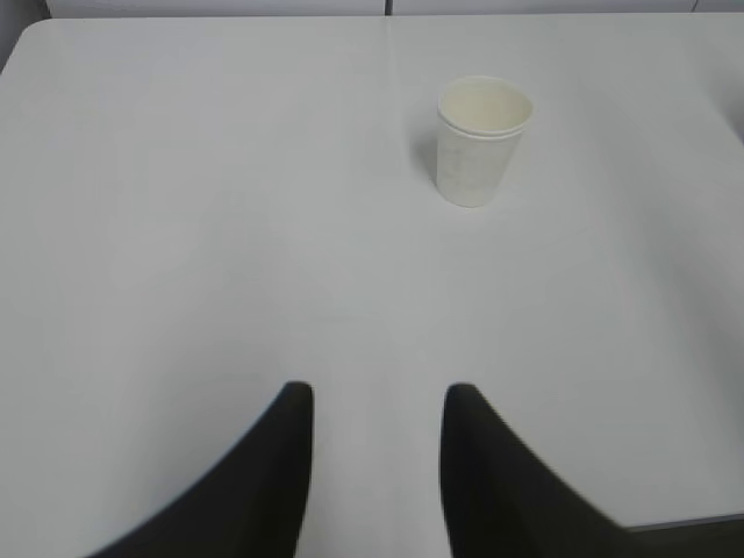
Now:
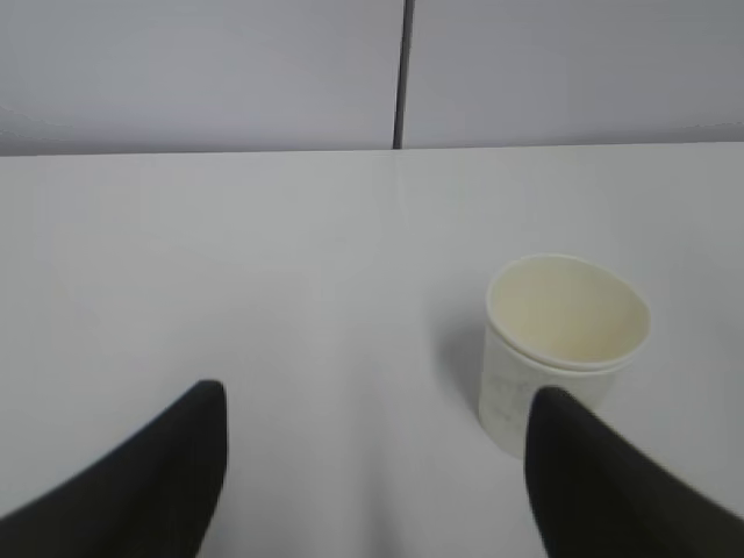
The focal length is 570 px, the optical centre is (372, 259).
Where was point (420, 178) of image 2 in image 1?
[405, 37]
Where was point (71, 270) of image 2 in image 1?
[158, 102]
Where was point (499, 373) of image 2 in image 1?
[445, 147]
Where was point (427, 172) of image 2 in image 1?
[411, 32]
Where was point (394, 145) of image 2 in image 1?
[386, 13]
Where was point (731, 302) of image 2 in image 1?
[618, 121]
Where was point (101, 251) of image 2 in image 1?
[176, 90]
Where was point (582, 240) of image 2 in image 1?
[522, 81]
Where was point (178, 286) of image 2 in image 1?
[235, 112]
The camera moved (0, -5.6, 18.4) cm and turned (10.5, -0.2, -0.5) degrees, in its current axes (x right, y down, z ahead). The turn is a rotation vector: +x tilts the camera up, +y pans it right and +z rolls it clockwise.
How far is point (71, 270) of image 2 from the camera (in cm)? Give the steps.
In image 1: (158, 102)
Lens distortion: small
With the camera's turn undone = (158, 102) rotated by (-10.5, 0.2, 0.5) degrees = (168, 208)
Disparity in x = 168 - 71 = 97 px
Pixels from centre = 168 - 372 = -204 px
Depth = (focal length * move right - pixels from centre * move ahead) / disparity = (570 * 0 - (-204) * 18.4) / 97 = (0 - (-3753.6)) / 97 = 3753.6 / 97 = 38.7 cm
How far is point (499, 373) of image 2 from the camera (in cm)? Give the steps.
In image 1: (445, 147)
Lens distortion: small
With the camera's turn undone = (445, 147) rotated by (-10.5, 0.2, 0.5) degrees = (446, 253)
Disparity in y = 253 - 373 = -120 px
Pixels from centre = 253 - 259 = -6 px
Depth = (focal length * move down - pixels from centre * move ahead) / disparity = (570 * (-5.6) - (-6) * 18.4) / (-120) = (-3192 - (-110.4)) / (-120) = -3081.6 / (-120) = 25.7 cm
